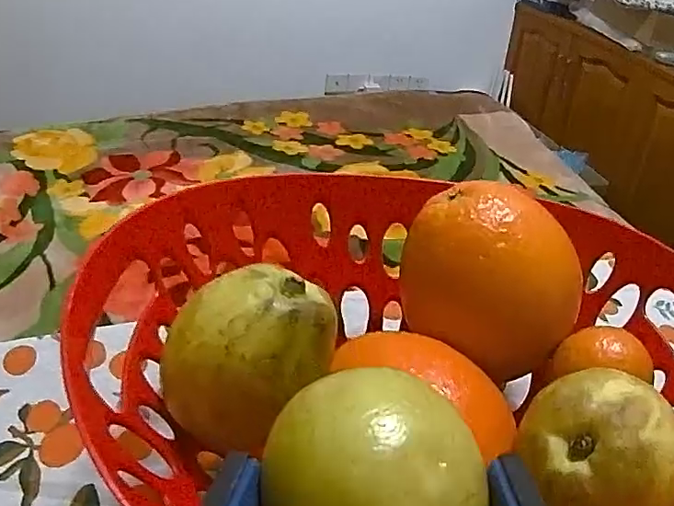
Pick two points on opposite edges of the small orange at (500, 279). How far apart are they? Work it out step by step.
True span ≈ 7.8 cm
Endpoints: (411, 225), (574, 324)
Apparent span = √((574 - 411)² + (324 - 225)²) = 191 px
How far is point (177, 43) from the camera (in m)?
1.71
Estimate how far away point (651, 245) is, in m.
0.24
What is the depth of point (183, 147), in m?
1.08
